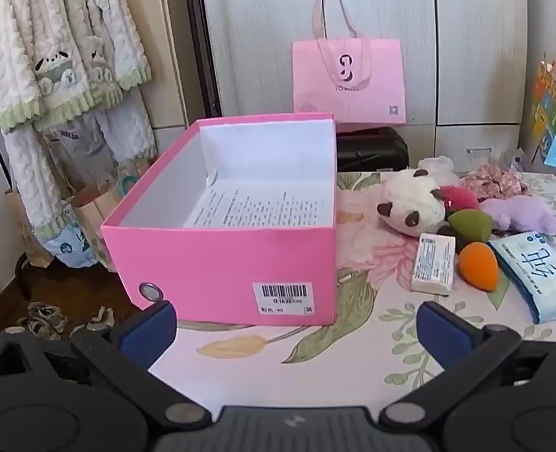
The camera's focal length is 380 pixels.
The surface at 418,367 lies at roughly 28.0 centimetres from the camera.
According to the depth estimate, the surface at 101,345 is 8.4 centimetres from the camera.
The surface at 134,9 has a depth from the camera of 106.6 centimetres.
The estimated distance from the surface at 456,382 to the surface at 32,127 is 107.3 centimetres.
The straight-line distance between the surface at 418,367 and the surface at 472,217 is 20.2 centimetres.
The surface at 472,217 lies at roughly 39.2 centimetres from the camera.
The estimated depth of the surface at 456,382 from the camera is 6.7 centimetres.
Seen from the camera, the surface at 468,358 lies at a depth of 7.5 centimetres.
